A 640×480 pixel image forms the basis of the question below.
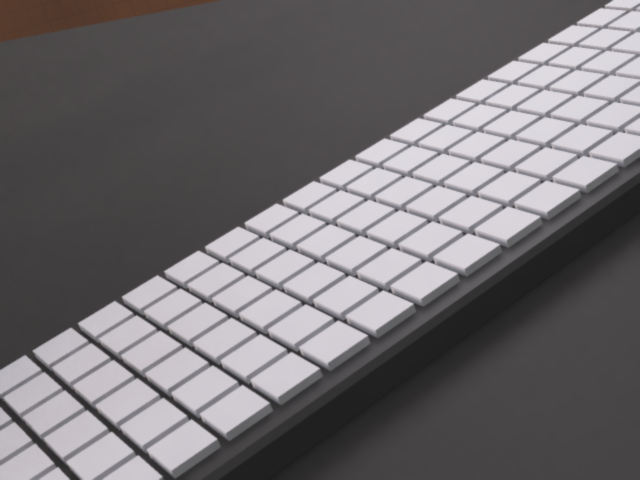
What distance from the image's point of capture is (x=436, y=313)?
35.7 cm

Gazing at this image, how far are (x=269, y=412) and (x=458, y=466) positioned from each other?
0.059m

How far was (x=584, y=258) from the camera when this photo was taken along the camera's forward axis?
0.384 m

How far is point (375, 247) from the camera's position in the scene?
0.399 meters

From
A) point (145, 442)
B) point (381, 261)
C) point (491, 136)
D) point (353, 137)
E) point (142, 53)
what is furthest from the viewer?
point (142, 53)

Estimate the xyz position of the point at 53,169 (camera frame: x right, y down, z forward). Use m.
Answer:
(-0.146, -0.039, 0.626)

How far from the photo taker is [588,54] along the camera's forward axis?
0.489m

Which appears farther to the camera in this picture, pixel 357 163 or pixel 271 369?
pixel 357 163

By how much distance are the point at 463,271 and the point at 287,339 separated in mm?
61

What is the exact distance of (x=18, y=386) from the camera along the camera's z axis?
0.395 meters

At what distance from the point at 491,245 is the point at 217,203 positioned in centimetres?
17.6

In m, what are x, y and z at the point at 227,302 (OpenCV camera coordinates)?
(-0.032, 0.022, 0.398)

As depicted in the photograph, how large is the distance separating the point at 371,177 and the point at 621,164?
0.098 metres

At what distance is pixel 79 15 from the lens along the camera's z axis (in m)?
3.230

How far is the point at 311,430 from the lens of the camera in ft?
1.102

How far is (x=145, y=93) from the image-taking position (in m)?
0.693

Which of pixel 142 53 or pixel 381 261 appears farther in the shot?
pixel 142 53

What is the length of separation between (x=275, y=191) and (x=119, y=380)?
0.157 metres

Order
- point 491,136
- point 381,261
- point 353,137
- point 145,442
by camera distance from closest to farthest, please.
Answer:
point 145,442 → point 381,261 → point 491,136 → point 353,137

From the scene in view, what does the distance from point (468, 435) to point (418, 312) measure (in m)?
0.050

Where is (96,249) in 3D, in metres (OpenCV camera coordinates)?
(-0.101, 0.004, 0.515)

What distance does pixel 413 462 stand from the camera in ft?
1.052

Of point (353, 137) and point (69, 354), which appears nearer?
point (69, 354)
